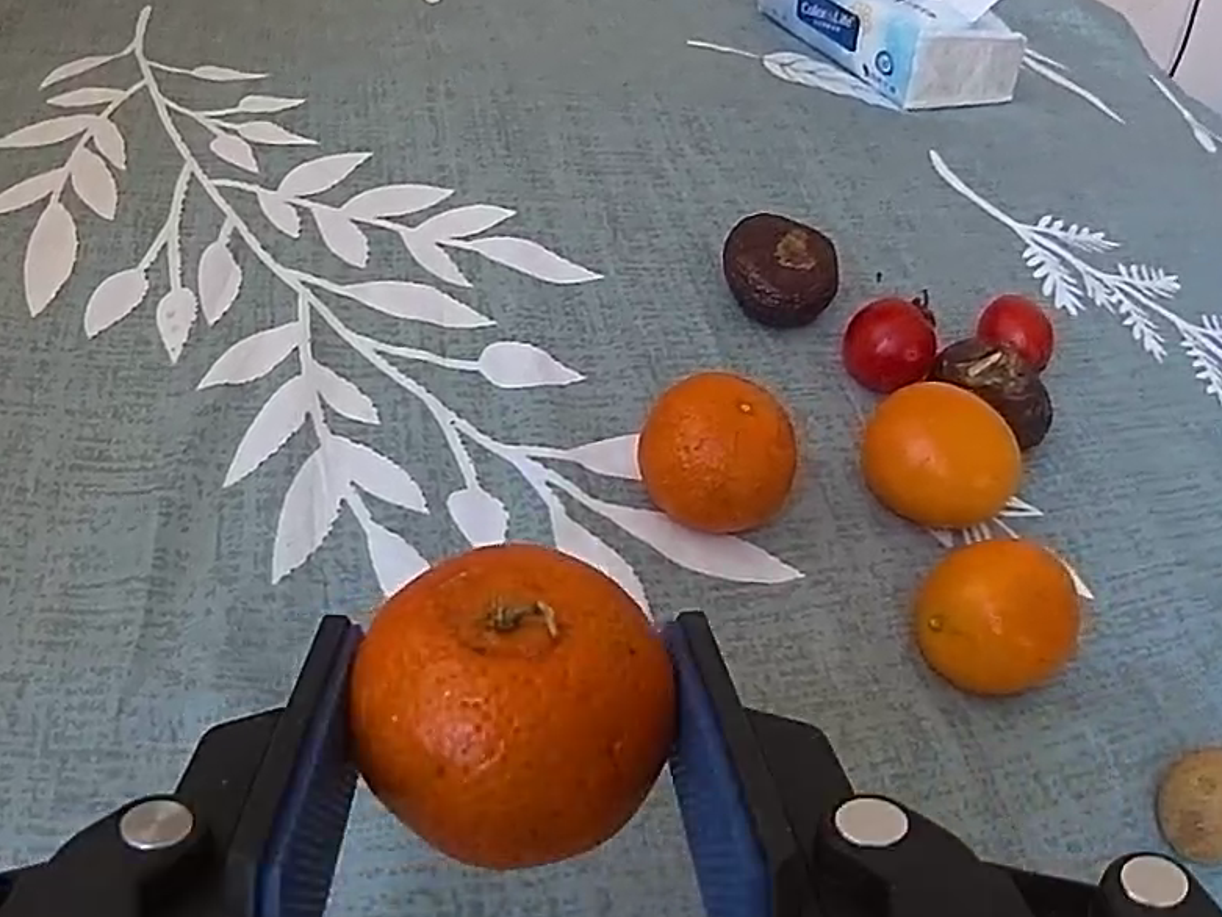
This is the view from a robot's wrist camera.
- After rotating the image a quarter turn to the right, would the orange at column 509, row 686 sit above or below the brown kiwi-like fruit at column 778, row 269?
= above
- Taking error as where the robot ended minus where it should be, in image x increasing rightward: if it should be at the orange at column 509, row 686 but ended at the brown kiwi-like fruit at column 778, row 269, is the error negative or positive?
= positive
